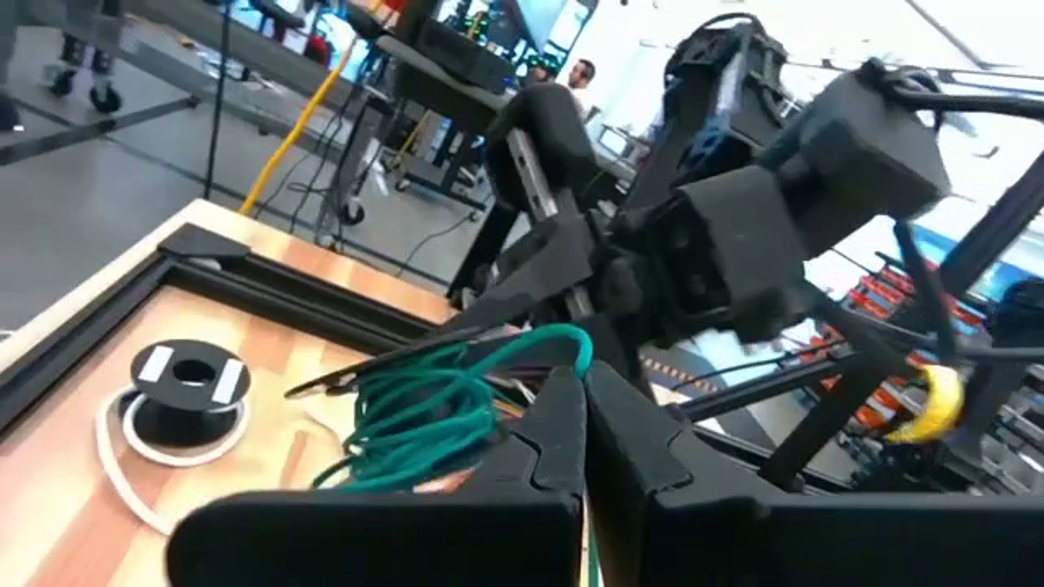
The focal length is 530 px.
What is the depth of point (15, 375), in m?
0.290
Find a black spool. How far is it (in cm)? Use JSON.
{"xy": [190, 377], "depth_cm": 33.8}
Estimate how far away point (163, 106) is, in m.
2.645
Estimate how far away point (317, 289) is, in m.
0.523
